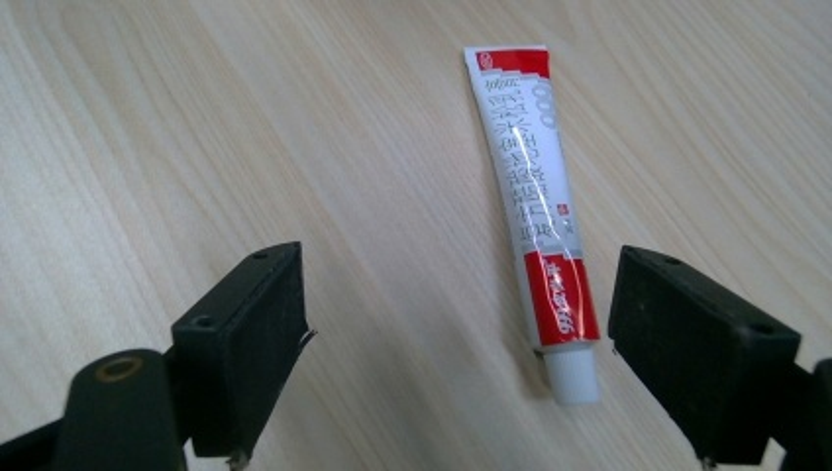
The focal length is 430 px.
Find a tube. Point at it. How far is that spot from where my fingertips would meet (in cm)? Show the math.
Where the fingertips would meet: at (449, 260), depth: about 11.2 cm
Tube: at (507, 69), depth: about 16.6 cm
Ahead = object depth - fingertip depth = 16.6 - 11.2 = 5.4 cm
Right of the fingertips: about 2.7 cm
Down from the fingertips: about -7.1 cm
Distance = sqrt(ahead^2 + right^2 + down^2) = sqrt(5.4^2 + 2.7^2 + (-7.1)^2) = 9.3 cm
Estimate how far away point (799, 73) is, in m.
0.216
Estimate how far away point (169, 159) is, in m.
0.139
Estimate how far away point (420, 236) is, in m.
0.150
